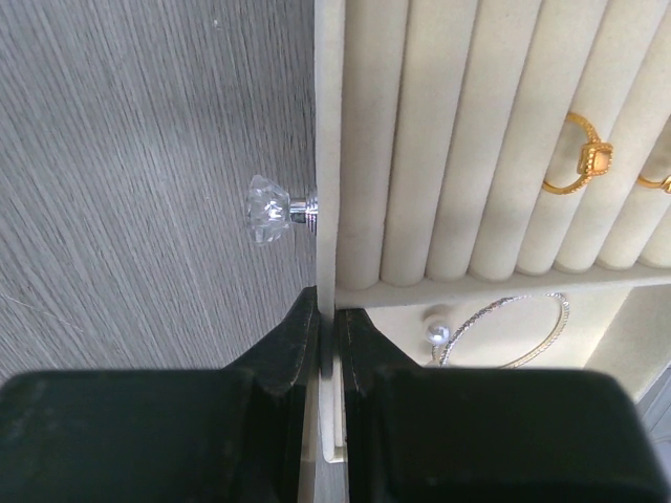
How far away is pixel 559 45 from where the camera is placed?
0.343 ft

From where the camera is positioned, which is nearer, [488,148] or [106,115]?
[488,148]

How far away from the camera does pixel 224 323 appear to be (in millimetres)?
230

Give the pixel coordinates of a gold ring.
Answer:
(585, 157)

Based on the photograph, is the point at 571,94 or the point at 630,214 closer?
the point at 571,94

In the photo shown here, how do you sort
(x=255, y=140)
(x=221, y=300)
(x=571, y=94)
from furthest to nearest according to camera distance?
(x=221, y=300), (x=255, y=140), (x=571, y=94)

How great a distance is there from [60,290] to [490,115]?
20.2cm

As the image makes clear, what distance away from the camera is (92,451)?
3.0cm

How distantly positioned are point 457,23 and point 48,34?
131 millimetres

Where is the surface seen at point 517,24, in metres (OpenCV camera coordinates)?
(0.045, -0.056, 0.100)

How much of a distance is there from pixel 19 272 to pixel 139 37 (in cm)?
12.3

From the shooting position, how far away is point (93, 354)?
225 millimetres

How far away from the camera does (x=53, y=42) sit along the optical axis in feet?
0.448

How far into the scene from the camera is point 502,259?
138 millimetres

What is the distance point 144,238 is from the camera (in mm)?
188

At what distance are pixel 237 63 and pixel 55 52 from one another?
61 millimetres

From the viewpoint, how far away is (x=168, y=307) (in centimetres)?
21.5

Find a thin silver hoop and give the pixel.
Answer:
(505, 331)

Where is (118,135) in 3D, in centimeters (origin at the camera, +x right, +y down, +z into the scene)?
(-8.5, -4.5, 15.9)
